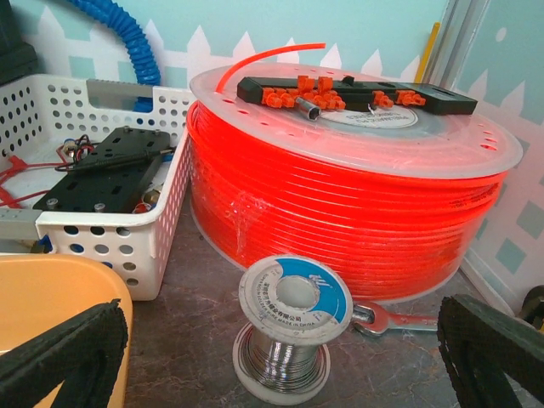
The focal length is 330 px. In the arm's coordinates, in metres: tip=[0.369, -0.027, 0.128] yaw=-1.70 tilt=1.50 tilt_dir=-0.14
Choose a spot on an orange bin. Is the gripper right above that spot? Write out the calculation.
Orange bin: pixel (46, 289)
Going straight down, the gripper lands: below the image
Error right in the image ≈ -0.117 m
Error up in the image ≈ 0.062 m
Image right, in the arm's axes = (cos(yaw), sin(yaw)) = (cos(-1.70), sin(-1.70)) = (-0.129, -0.992)
Image up, in the arm's axes = (-sin(yaw), cos(yaw)) = (0.992, -0.129)
Move = error right × image right + error up × image up = -0.117 × (-0.129, -0.992) + 0.062 × (0.992, -0.129) = (0.077, 0.108) m
Goal = tip + move = (0.369, -0.027) + (0.077, 0.108) = (0.446, 0.081) m
Length of the move = √(0.077² + 0.108²) = 0.133 m
Lined up (within 0.02 m)? 0.133 ≥ 0.02, so no
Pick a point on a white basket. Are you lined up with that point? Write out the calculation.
White basket: pixel (46, 110)
Going straight down, the gripper lands: below the image
Error right in the image ≈ -0.278 m
Error up in the image ≈ 0.335 m
Image right, in the arm's axes = (cos(yaw), sin(yaw)) = (cos(-1.70), sin(-1.70)) = (-0.129, -0.992)
Image up, in the arm's axes = (-sin(yaw), cos(yaw)) = (0.992, -0.129)
Move = error right × image right + error up × image up = -0.278 × (-0.129, -0.992) + 0.335 × (0.992, -0.129) = (0.368, 0.233) m
Goal = tip + move = (0.369, -0.027) + (0.368, 0.233) = (0.737, 0.206) m
Length of the move = √(0.368² + 0.233²) = 0.436 m
Lined up (within 0.02 m)? 0.436 ≥ 0.02, so no
